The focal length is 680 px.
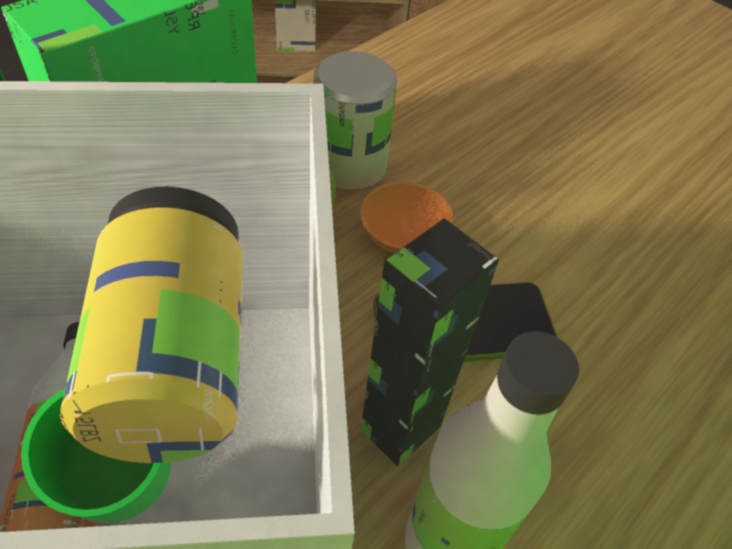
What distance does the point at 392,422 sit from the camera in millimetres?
450

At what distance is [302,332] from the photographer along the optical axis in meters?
0.55

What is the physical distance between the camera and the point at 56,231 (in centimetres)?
46.8

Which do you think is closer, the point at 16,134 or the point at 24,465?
the point at 24,465

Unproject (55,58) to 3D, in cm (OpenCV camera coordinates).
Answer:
(-19.9, -13.9, 43.4)

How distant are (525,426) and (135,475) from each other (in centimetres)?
24.9

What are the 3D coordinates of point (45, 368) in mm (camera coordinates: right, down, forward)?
(-243, 71, 513)

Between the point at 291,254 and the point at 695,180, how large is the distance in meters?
0.45

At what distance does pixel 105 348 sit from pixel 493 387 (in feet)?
0.55

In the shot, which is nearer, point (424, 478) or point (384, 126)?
point (424, 478)

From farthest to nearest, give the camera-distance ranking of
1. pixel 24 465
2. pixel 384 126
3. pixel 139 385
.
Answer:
pixel 384 126 → pixel 24 465 → pixel 139 385

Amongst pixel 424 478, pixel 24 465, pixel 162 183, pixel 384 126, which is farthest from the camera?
pixel 384 126

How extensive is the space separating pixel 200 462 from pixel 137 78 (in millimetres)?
276

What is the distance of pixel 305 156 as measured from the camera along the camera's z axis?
1.422ft

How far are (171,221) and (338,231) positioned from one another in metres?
0.30

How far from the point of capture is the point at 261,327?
0.55 m

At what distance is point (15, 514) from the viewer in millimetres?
395

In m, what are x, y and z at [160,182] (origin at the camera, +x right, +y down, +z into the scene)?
(-0.133, -0.060, 0.440)

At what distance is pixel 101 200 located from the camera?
44.9 cm

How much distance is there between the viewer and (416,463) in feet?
1.61

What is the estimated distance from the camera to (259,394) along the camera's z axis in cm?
51.2

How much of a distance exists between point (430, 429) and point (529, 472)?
0.17 metres

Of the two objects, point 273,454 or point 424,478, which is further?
point 273,454
